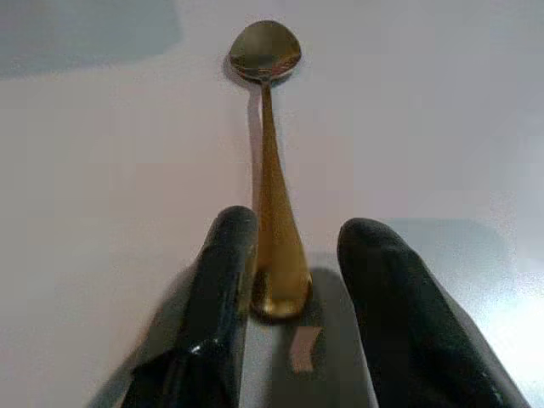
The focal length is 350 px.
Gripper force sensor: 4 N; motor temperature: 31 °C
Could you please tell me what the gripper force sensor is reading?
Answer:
The gripper force sensor is reading 4 N.
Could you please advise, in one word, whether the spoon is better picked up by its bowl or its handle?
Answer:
Handle
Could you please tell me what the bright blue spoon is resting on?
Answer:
The spoon is actually gold, and it is resting on a pale, smooth surface.
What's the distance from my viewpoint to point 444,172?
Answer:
About 13.3 cm.
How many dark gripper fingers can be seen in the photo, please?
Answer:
Two gripper fingers
